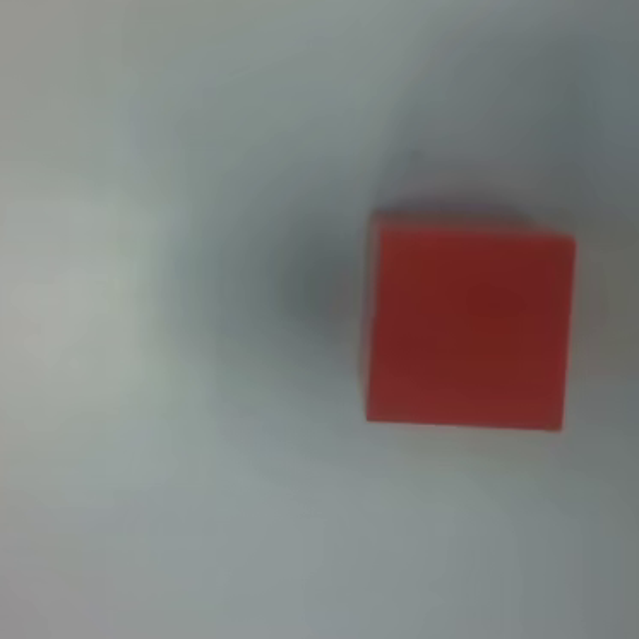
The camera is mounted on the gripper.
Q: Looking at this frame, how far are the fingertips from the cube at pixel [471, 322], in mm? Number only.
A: 87
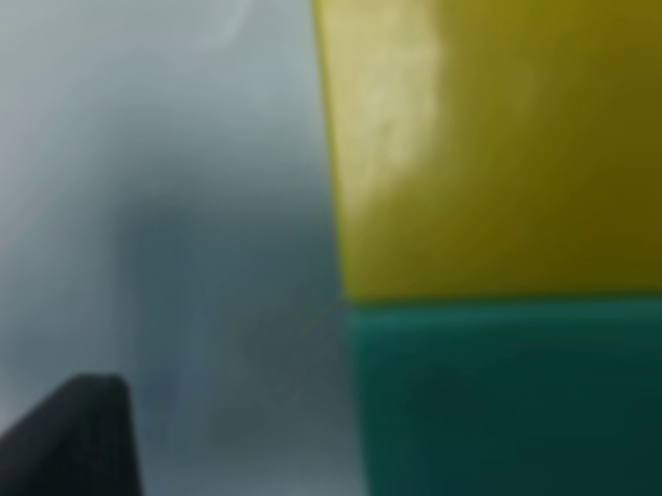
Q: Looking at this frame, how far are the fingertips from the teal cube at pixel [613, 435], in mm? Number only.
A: 34
